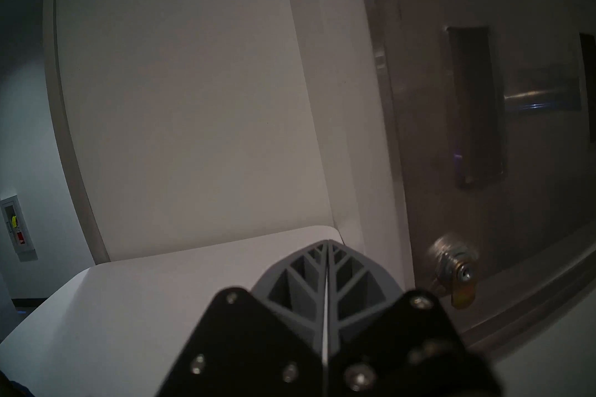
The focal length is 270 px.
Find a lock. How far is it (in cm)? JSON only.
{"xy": [455, 258], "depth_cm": 14.5}
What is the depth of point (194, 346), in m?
0.060
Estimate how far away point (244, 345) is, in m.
0.062
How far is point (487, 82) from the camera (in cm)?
13.8
